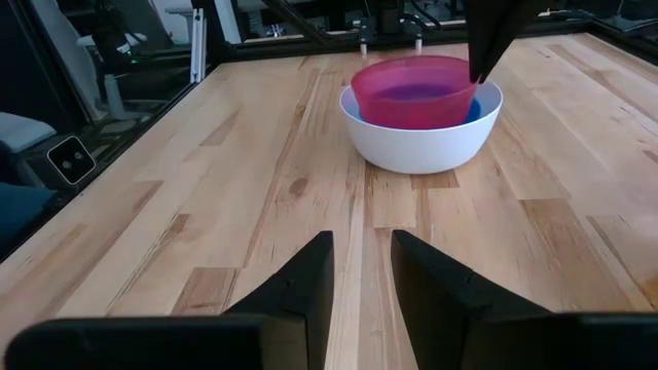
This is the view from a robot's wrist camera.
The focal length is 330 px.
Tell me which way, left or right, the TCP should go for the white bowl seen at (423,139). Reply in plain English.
That's right.

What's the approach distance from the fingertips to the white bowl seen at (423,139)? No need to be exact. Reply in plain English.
Roughly 0.19 meters ahead of the tips.

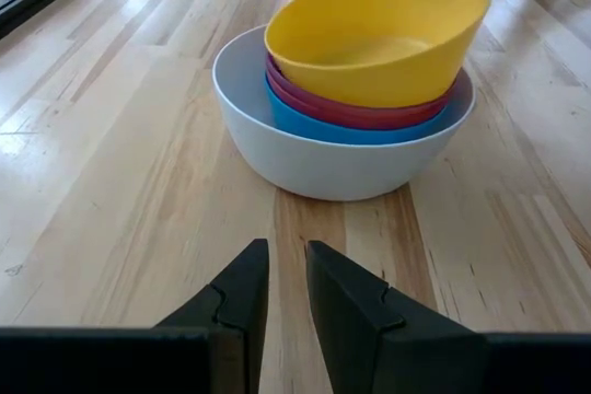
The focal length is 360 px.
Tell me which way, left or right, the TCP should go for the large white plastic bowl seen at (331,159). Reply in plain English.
That's right.

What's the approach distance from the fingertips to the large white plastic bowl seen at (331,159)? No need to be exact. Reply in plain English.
Roughly 0.08 meters ahead of the tips.

